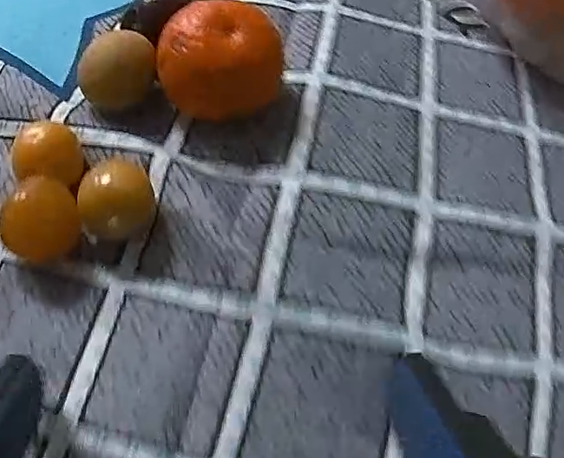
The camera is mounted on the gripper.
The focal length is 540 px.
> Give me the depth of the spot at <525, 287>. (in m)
0.141 metres
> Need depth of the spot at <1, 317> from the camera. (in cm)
12.7 centimetres
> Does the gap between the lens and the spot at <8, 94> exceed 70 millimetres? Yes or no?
yes
